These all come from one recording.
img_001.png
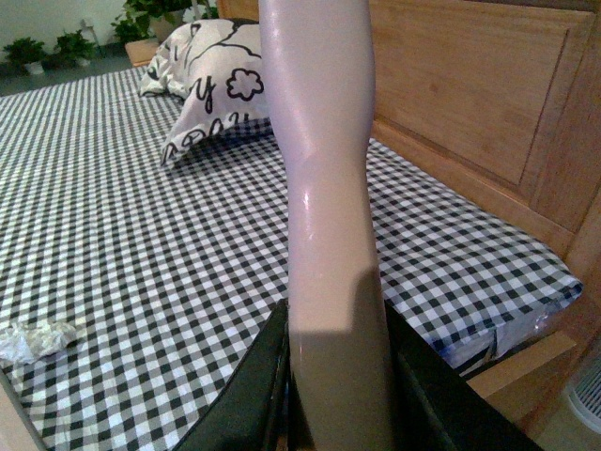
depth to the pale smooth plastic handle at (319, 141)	104 millimeters
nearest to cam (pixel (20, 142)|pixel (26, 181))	Pixel (26, 181)
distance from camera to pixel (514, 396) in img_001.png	454 millimeters
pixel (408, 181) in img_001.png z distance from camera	579 millimeters
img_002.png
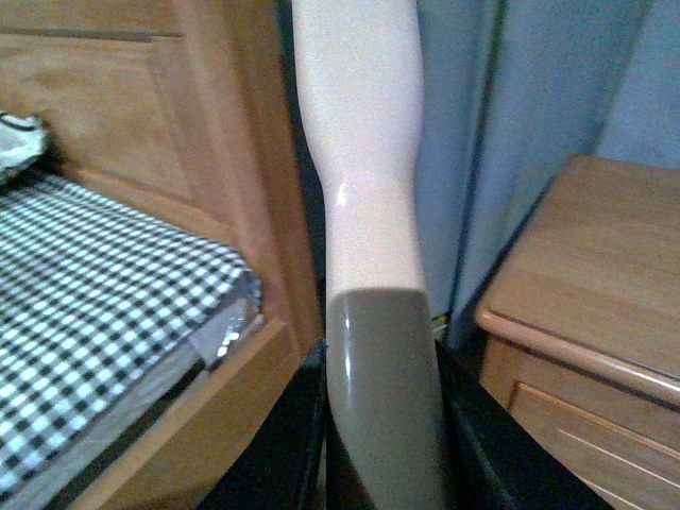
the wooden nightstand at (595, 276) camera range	452 millimeters
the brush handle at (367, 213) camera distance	97 millimeters
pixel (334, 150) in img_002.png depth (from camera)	104 millimeters
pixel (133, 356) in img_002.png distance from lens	369 millimeters
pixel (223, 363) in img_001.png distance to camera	363 millimeters
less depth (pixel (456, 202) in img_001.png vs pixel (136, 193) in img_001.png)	Pixel (456, 202) in img_001.png
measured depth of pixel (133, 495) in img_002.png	351 millimeters
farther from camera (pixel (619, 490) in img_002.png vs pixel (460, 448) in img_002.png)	Pixel (619, 490) in img_002.png
